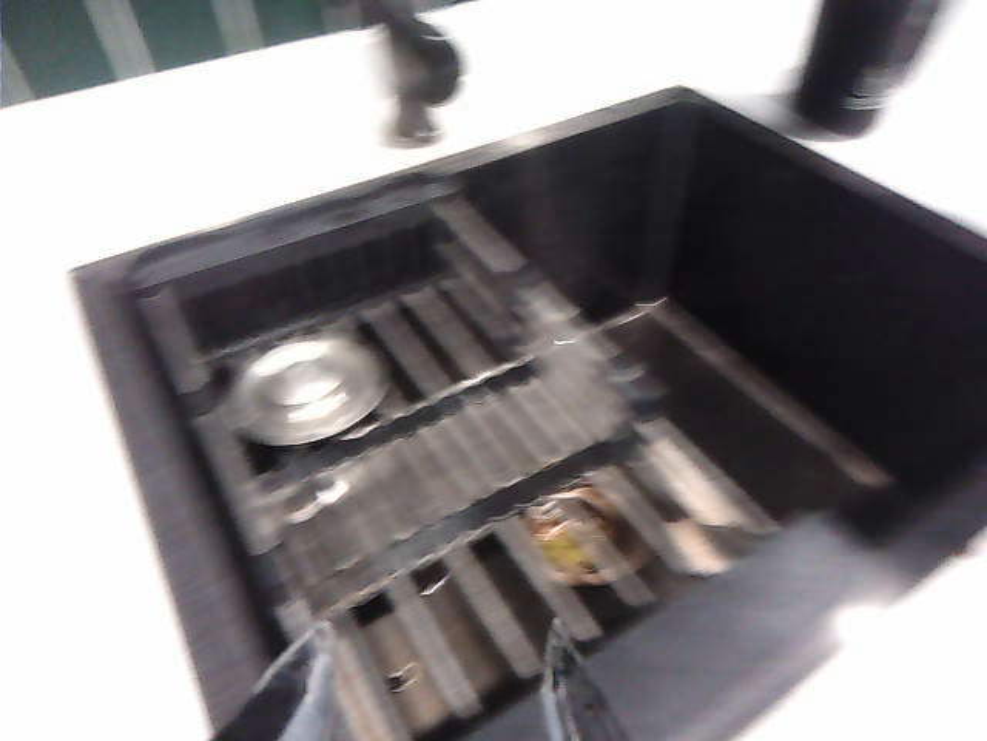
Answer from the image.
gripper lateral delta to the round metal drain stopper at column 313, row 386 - left by 109 millimetres
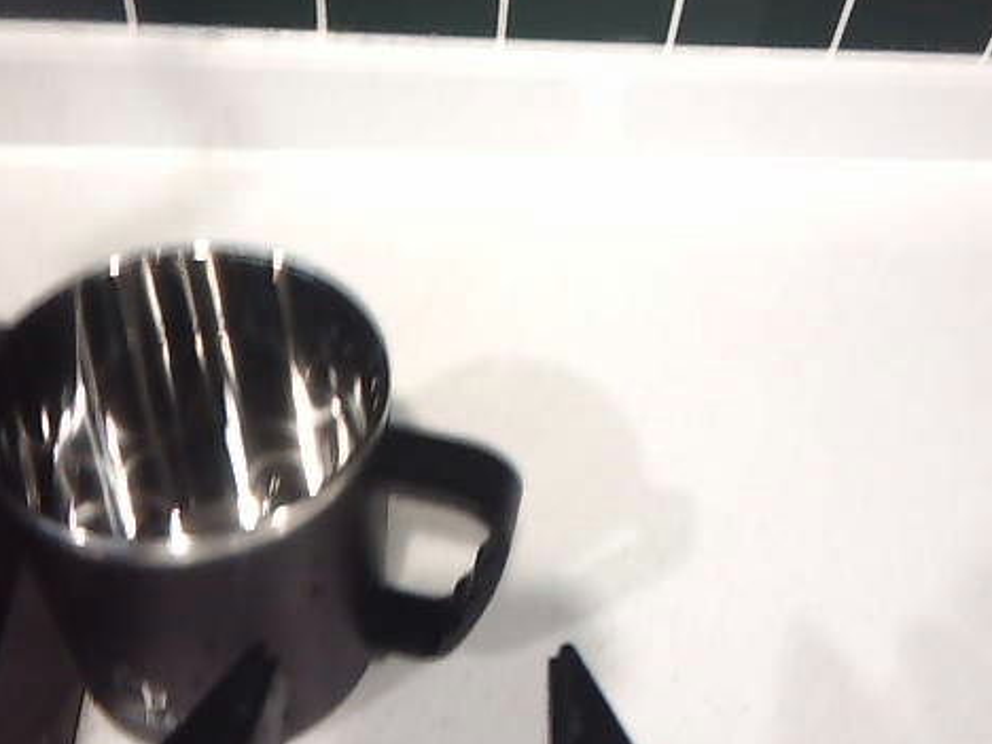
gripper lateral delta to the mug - left by 77 millimetres
